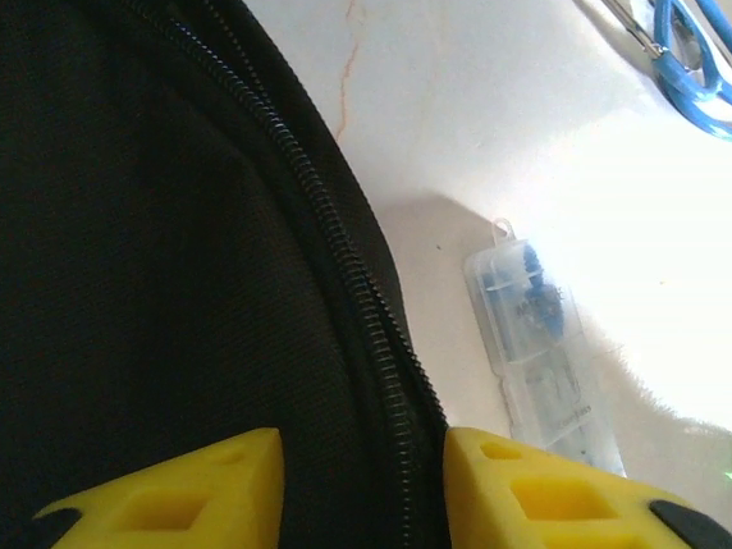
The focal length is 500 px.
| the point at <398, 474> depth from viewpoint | 91mm |
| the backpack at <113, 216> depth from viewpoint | 131mm |
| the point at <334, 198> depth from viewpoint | 106mm |
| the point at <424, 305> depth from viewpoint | 200mm |
